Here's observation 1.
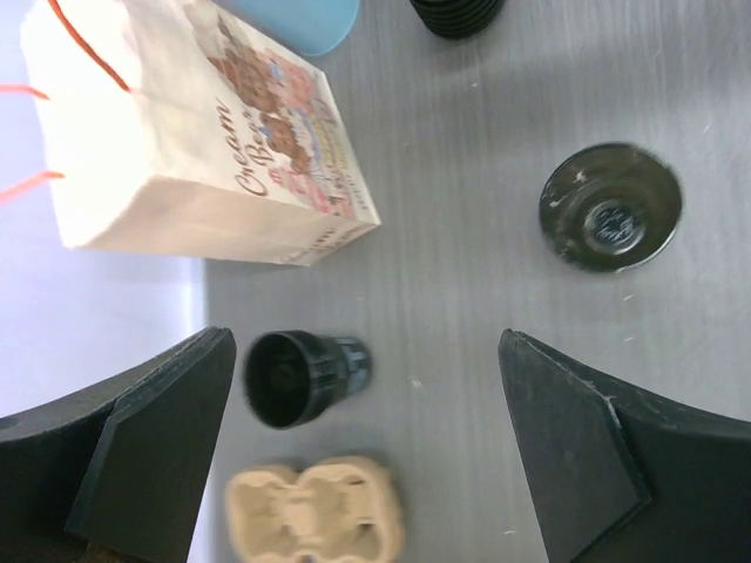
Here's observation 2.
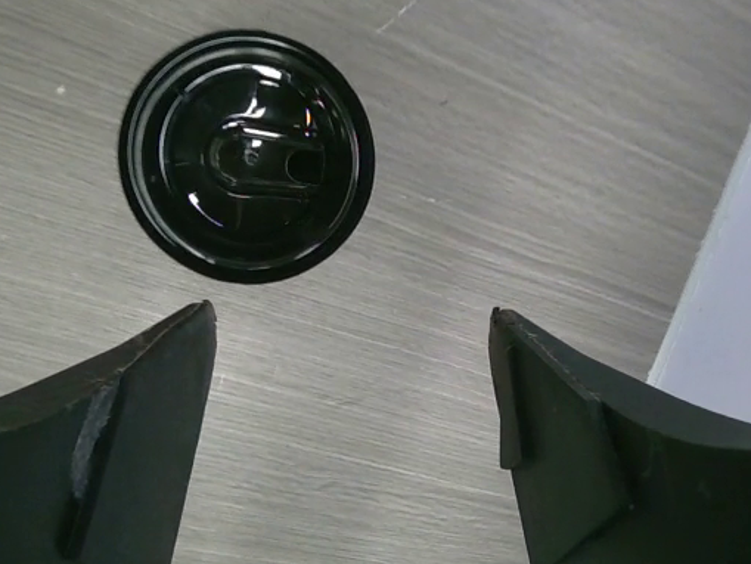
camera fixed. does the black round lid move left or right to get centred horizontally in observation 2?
right
